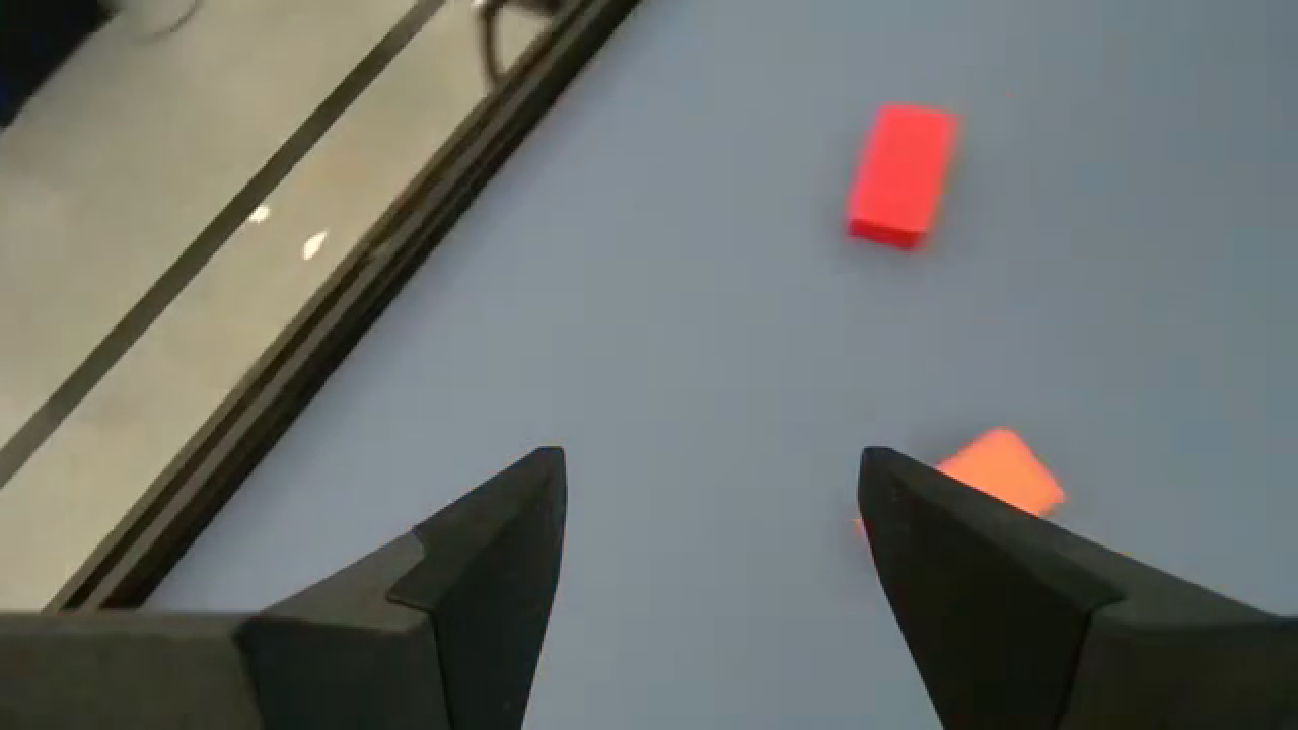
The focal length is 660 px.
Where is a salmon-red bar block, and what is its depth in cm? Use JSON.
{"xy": [907, 153], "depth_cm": 27.2}
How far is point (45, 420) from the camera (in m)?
1.330
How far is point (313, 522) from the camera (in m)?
0.264
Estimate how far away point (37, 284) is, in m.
1.467
